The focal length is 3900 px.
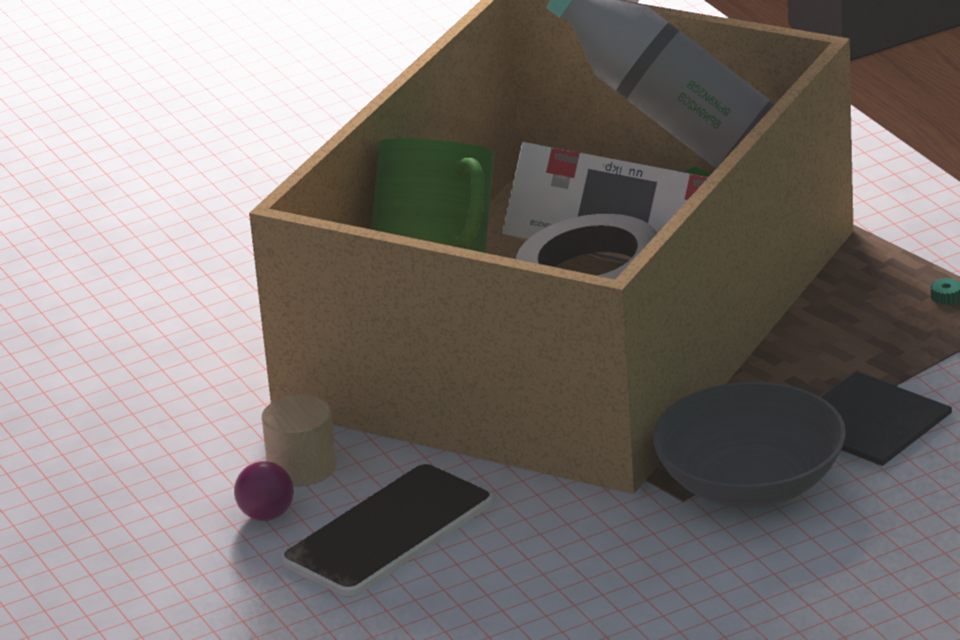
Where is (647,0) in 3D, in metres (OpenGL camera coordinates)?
(0.148, 0.283, -3.448)

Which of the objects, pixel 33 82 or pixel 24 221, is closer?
pixel 24 221

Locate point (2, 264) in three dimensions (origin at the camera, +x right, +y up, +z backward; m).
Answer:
(-0.383, 0.044, -3.126)

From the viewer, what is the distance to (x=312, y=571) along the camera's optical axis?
2713 mm

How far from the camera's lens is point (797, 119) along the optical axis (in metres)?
2.922

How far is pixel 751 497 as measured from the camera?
2.712 m

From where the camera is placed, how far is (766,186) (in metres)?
2.892

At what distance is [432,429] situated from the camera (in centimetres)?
283.9

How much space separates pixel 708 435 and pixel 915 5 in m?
2.148

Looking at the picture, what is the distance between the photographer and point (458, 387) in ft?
9.209

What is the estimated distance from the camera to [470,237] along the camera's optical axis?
2.872m

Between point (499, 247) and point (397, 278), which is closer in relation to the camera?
point (397, 278)

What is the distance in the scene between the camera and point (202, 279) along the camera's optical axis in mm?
3083

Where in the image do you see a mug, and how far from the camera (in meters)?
(434,191), 2.894 meters

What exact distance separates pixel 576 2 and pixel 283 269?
1.069 feet

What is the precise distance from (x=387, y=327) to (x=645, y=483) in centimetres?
21.7

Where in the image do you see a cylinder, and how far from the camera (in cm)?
[300, 438], 279.8 cm

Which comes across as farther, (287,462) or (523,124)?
(523,124)

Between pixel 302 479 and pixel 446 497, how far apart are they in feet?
0.364
